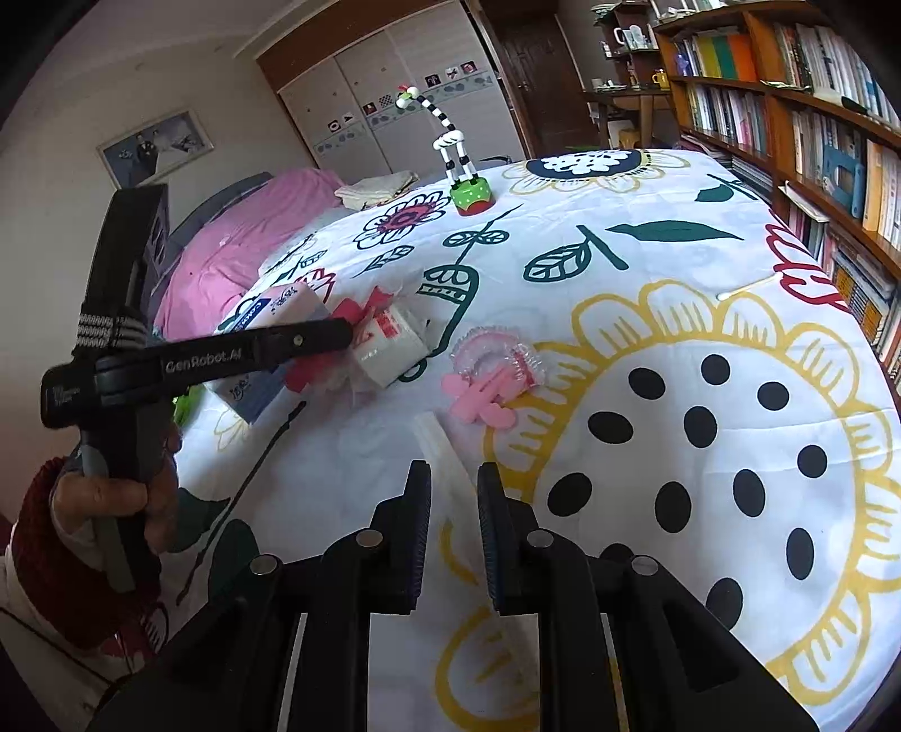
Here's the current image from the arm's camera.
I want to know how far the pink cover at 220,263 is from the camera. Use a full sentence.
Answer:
The pink cover at 220,263 is at a depth of 1.321 meters.
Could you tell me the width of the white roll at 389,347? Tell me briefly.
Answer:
Edge to edge, the white roll at 389,347 spans 0.040 meters.
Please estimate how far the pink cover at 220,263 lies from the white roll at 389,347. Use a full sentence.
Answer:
In the real scene, the pink cover at 220,263 and the white roll at 389,347 are separated by 1.648 meters, point to point.
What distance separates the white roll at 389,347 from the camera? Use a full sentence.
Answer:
In camera coordinates, the white roll at 389,347 has a depth of 0.193 meters.
